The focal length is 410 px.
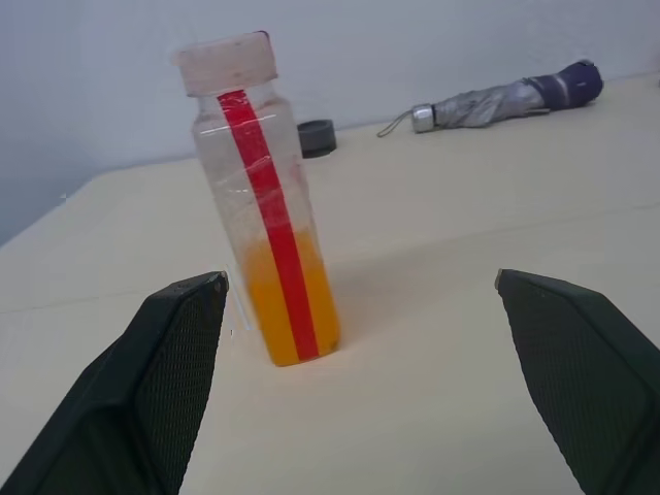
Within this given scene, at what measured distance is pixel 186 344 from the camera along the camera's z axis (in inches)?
2.98

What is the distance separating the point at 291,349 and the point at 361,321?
0.162ft

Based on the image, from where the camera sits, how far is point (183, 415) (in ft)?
0.238

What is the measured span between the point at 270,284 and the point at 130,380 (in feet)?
0.449

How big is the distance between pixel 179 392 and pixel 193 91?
0.132 m

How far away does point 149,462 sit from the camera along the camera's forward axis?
6.2cm

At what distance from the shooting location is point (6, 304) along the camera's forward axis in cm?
34.8

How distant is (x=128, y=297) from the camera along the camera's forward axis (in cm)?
32.0

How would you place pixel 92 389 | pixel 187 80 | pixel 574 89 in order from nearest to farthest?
pixel 92 389
pixel 187 80
pixel 574 89

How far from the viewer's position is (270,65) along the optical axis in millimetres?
169

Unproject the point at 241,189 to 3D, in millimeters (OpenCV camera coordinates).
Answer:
(-38, -25, 174)

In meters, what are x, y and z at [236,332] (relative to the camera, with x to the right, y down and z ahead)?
(-0.060, 0.053, 0.257)

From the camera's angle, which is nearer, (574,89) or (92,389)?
(92,389)

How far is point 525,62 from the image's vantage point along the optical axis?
2.004 ft

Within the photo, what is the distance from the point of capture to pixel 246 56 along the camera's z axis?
0.160 m

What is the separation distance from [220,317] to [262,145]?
0.090 metres

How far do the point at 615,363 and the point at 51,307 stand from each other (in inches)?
15.09

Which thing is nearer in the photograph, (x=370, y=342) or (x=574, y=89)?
(x=370, y=342)

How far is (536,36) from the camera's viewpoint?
23.38 inches

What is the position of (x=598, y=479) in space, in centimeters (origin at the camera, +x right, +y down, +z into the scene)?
(4.5, 3.9, 6.8)

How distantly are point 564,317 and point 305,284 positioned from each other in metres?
0.136

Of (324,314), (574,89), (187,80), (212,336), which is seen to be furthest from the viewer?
(574,89)

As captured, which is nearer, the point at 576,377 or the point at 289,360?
the point at 576,377
